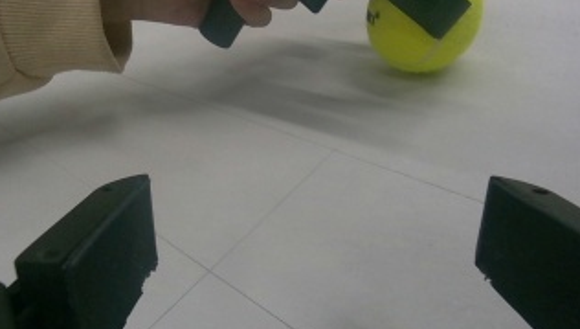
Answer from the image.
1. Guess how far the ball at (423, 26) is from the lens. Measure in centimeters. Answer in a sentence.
The depth at the ball at (423, 26) is 21.2 centimeters.
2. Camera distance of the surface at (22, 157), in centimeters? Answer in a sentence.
The z-distance from the camera to the surface at (22, 157) is 24.3 centimeters.
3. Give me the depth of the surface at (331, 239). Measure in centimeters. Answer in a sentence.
From where the picture was taken, the surface at (331, 239) is about 16.8 centimeters away.
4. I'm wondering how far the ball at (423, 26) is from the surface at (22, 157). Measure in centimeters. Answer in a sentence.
The ball at (423, 26) lies at a distance from the surface at (22, 157) of about 24.7 centimeters.
